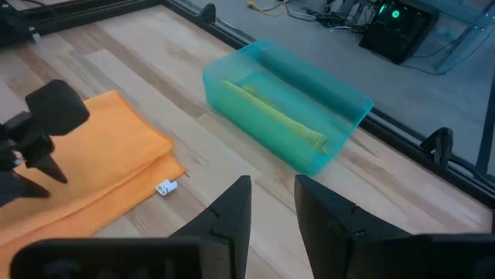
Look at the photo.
If the robot was trying to centre the white tag near (164, 187), did its aim overshoot to the right? -> yes
If I poke the white tag near (164, 187) on its left side, will it slide toward the centre of the photo? -> yes
